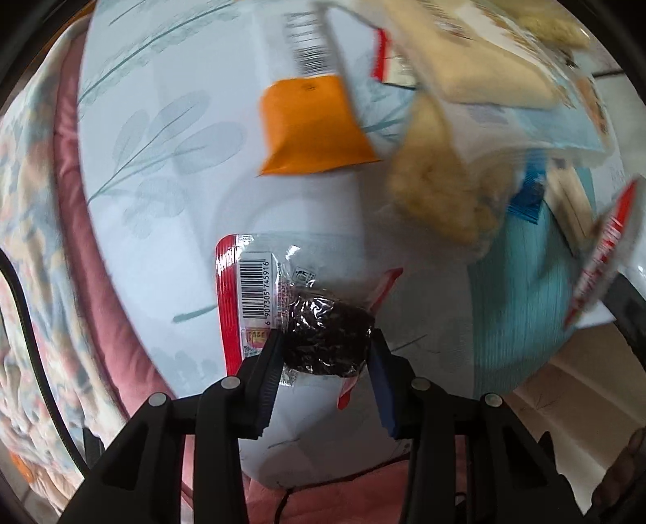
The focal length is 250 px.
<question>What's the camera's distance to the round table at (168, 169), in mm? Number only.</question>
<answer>106</answer>
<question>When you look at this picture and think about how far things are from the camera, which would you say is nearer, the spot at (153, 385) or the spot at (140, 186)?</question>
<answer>spot at (140, 186)</answer>
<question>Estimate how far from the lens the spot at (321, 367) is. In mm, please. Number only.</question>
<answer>111</answer>
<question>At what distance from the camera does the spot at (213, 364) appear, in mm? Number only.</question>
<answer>123</answer>
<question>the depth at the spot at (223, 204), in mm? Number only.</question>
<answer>112</answer>
